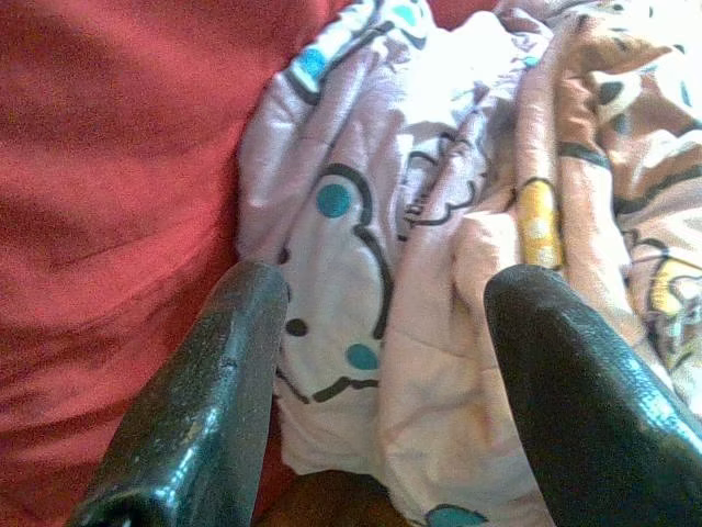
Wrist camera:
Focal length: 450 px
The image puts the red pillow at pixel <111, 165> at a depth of 20 centimeters.
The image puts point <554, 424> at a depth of 7 centimeters.
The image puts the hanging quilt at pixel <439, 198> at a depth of 32 centimeters.
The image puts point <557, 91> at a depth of 32 centimeters.
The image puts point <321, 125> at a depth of 32 centimeters.
